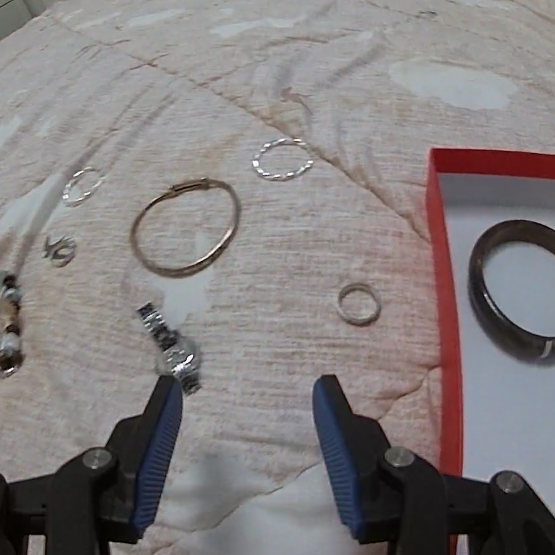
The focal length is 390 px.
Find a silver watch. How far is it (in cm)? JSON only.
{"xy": [177, 358], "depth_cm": 17.8}
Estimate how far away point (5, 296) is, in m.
0.228
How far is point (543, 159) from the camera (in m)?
0.154
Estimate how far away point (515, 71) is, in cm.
24.5
